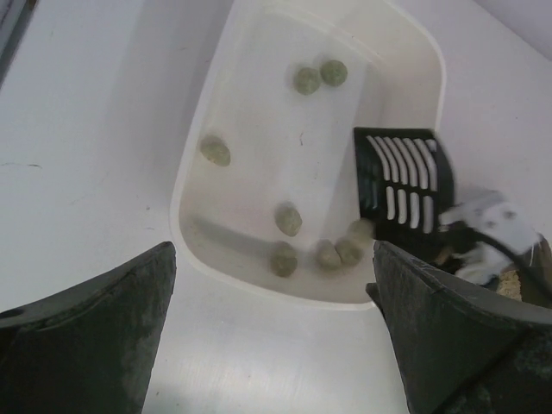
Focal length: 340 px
| gripper lateral delta to the litter box at [288, 140] | Right 1.6 cm. |
| gripper advance to level with the litter box at [288, 140] | 25.4 cm. |
